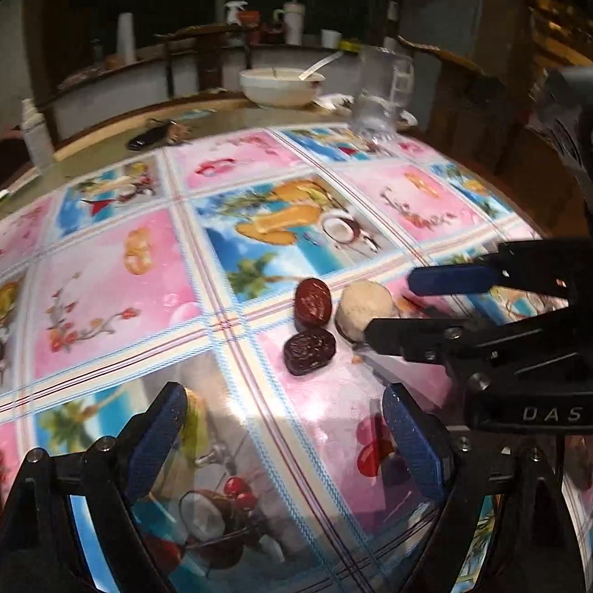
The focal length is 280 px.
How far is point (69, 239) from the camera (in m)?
0.197
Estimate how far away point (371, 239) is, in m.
0.206
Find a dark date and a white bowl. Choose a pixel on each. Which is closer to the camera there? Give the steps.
Dark date: at (309, 351), depth: about 13.3 cm
White bowl: at (271, 87), depth: about 41.7 cm
Compare the depths: 13.3 < 41.7
Closer: dark date
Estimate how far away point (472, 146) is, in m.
0.784
